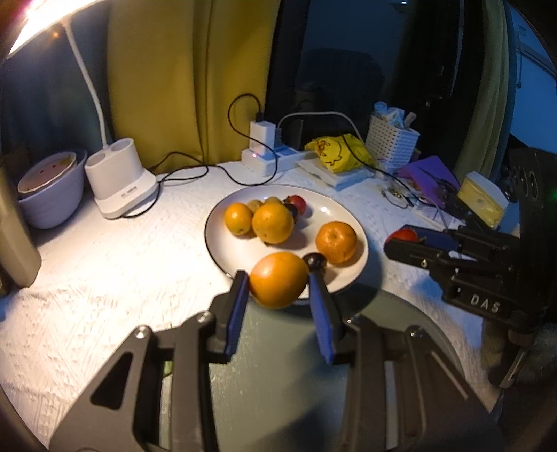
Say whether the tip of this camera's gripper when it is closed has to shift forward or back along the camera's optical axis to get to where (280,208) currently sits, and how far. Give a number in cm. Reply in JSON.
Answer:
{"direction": "forward", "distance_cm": 8.7}

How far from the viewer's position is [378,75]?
0.51 metres

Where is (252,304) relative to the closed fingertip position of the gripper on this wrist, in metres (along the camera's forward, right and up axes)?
(0.053, -0.022, -0.038)

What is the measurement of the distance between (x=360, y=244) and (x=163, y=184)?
0.31 m

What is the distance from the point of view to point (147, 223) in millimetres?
243

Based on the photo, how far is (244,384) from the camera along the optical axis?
127mm

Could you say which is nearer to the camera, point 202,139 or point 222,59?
point 222,59

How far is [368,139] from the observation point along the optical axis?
46.0 centimetres

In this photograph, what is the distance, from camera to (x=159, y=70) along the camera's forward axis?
208mm

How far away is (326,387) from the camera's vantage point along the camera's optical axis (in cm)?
13.1

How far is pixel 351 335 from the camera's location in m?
0.07

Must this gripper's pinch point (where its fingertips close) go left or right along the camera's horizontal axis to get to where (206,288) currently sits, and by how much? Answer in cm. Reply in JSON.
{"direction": "left", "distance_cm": 6.7}

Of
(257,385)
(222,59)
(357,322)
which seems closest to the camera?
(357,322)

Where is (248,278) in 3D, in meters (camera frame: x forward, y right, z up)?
(0.114, -0.016, -0.030)

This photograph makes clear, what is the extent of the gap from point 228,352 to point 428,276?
279 mm

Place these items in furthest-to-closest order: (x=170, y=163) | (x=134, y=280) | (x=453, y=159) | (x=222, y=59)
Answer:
(x=453, y=159) > (x=170, y=163) > (x=222, y=59) > (x=134, y=280)

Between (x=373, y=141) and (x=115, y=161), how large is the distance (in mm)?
522

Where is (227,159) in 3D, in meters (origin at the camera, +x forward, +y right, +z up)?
(0.391, -0.096, 0.126)

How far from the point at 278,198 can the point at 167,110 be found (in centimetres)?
22.5

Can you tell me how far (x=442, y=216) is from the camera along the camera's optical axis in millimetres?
302

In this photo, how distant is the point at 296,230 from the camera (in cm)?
26.0

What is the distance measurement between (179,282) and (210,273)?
3.3 centimetres

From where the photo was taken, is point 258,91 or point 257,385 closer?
point 257,385

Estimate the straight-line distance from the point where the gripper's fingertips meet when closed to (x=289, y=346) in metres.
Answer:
0.07

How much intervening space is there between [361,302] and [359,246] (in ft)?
0.21

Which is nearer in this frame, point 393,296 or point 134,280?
point 134,280

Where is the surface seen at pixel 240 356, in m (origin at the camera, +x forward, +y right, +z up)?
(0.145, -0.030, -0.106)
